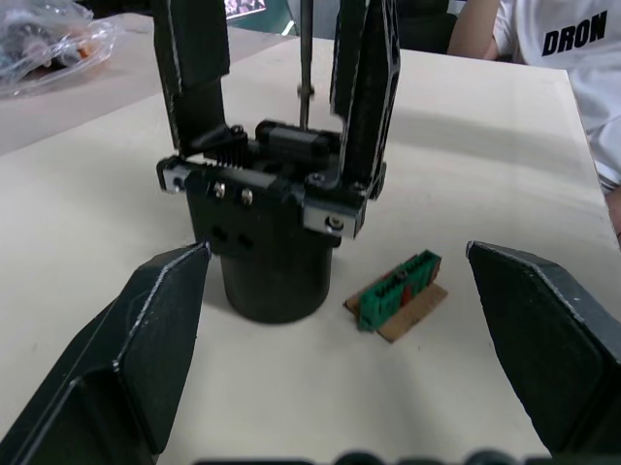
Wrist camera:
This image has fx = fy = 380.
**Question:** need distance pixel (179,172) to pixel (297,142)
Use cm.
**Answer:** Looks like 4.6 cm.

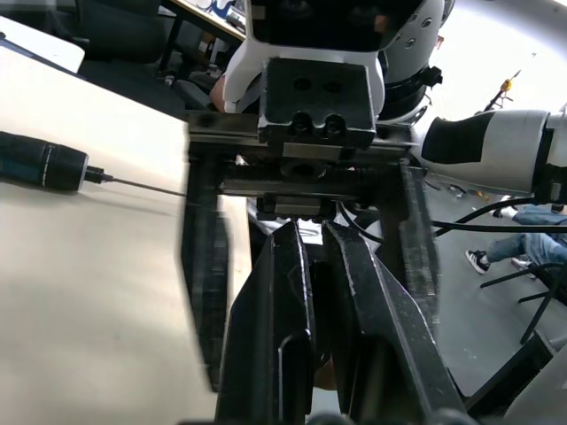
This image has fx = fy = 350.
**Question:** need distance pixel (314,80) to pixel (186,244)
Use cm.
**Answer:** Looks like 6.5 cm.

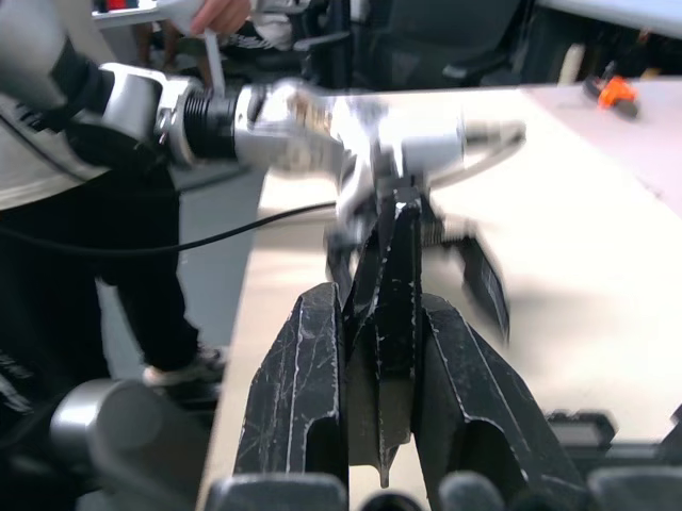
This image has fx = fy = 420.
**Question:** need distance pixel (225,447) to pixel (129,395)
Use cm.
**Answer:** Looks like 19.7 cm.

